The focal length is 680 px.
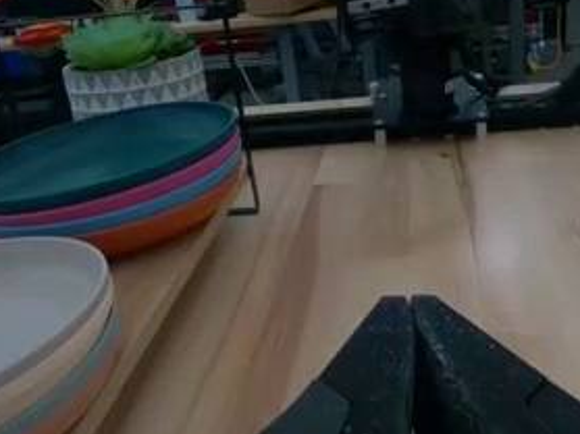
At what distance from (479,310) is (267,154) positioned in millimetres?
391

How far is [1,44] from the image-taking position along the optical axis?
3.25m

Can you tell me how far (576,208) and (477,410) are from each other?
50.9 cm

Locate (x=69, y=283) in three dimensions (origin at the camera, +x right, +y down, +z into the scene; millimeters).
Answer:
(-117, 36, 374)

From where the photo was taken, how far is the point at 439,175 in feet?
2.08

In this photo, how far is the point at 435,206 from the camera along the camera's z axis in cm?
56.9

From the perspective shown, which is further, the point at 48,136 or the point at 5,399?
the point at 48,136

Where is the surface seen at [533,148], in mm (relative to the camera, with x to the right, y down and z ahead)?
(249, -70, 668)

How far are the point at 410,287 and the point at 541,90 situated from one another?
0.43m

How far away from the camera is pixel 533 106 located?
0.72m

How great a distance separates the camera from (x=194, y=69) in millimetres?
673

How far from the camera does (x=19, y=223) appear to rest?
0.42 metres

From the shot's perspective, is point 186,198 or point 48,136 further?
point 48,136

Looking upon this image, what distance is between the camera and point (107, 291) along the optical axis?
33.1cm

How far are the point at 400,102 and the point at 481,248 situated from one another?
11.86 inches

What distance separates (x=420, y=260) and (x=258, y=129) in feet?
1.20

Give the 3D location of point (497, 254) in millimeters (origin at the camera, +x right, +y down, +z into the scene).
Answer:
(151, 27, 476)

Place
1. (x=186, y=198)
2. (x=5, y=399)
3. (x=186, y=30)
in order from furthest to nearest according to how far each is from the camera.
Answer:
(x=186, y=30) > (x=186, y=198) > (x=5, y=399)

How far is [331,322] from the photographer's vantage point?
0.43 metres

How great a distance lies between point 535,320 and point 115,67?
442 mm

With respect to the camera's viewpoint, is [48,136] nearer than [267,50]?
Yes

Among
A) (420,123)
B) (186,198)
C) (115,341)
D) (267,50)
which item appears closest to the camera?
(115,341)

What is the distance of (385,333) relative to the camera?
8.9cm
